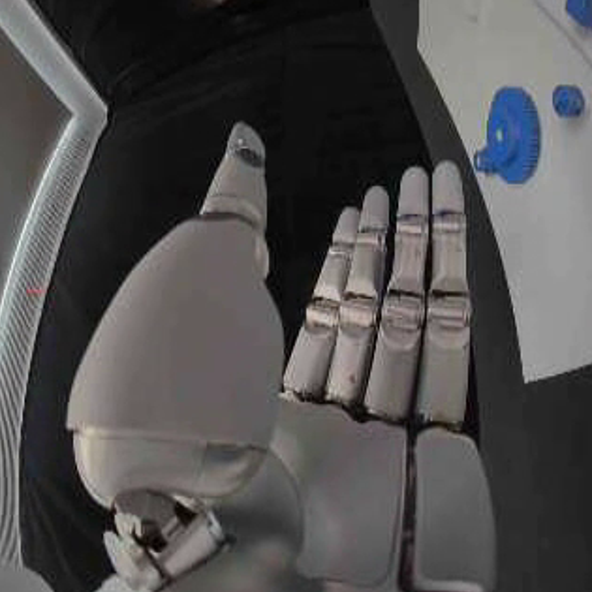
**How far is pixel (138, 0) from where the picture was taken?**
78.6 cm from the camera.

**Are the camera and pixel (277, 196) separated by more than 200 cm? Answer yes or no.**
No.

**how far apart pixel (380, 149) and pixel (376, 166)**
~5.8 cm

**What's the distance to pixel (380, 149) from the camera position?**
Maybe 75.5 cm.

**Along the viewing direction, how far away is pixel (376, 166)?**
Roughly 74.8 cm from the viewpoint.

**What distance separates pixel (489, 230) from the camera?**
Roughly 21.6 cm from the viewpoint.

**Please determine whether pixel (485, 155) is closer to the camera than pixel (292, 237). Answer yes or no.**
Yes.

